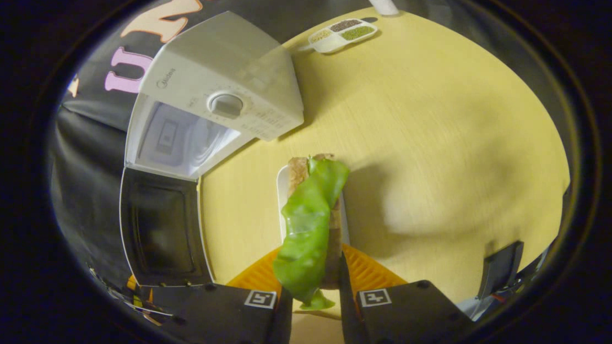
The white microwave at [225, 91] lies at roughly 0.168 meters from the camera.
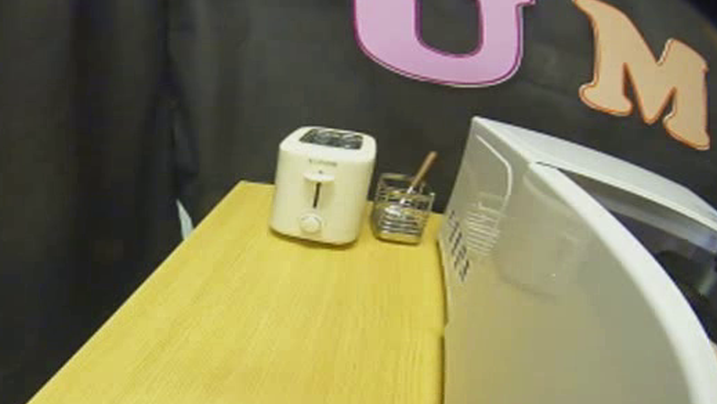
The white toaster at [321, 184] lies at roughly 0.559 meters from the camera.
